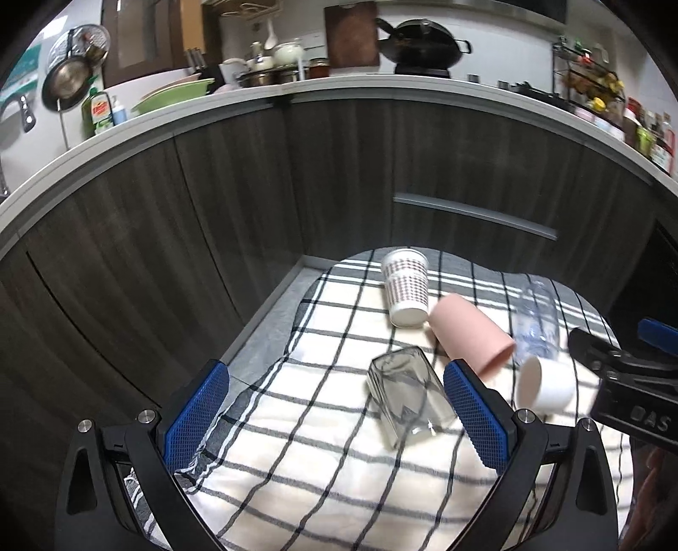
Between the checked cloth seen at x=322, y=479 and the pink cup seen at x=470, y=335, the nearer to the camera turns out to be the checked cloth.
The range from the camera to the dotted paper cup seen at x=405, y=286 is 33 centimetres.
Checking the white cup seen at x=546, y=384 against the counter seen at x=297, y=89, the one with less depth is the white cup.
